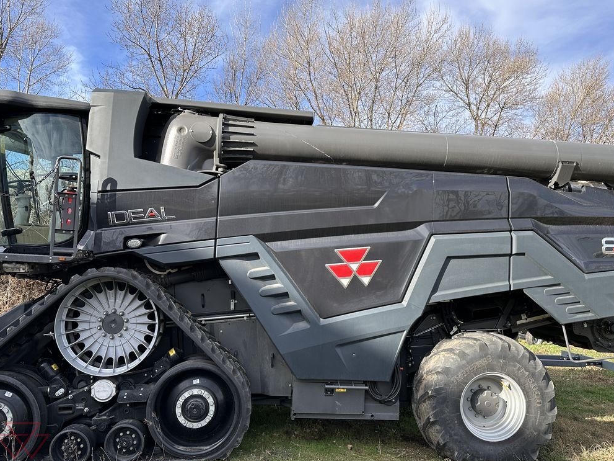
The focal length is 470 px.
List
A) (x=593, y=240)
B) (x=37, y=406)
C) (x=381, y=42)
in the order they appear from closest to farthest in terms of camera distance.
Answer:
(x=37, y=406)
(x=593, y=240)
(x=381, y=42)

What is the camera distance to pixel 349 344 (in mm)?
4244

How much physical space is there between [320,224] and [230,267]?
35.0 inches

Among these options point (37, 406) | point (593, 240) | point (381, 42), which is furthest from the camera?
point (381, 42)

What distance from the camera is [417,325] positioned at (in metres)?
4.73

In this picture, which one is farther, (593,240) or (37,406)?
(593,240)

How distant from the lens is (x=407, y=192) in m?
4.43

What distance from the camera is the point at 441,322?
191 inches

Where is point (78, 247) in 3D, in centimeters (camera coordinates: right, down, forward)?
(-193, 15, 402)

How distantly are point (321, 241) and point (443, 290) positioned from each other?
121cm

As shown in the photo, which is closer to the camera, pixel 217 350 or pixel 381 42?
pixel 217 350

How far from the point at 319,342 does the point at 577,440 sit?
9.83 ft

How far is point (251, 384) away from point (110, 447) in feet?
4.19

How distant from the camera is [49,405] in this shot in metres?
4.01

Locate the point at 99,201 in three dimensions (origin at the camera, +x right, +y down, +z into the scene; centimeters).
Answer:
(-180, -25, 414)

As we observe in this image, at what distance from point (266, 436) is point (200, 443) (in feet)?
2.97

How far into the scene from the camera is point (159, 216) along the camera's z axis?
4.13 m

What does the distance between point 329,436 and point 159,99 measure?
379cm

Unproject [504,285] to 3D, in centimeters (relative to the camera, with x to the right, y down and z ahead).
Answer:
(186, 51, 443)

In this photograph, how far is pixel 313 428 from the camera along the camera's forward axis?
5146mm

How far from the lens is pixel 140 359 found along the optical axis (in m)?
4.10

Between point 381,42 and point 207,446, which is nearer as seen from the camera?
point 207,446

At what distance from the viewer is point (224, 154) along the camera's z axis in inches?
173
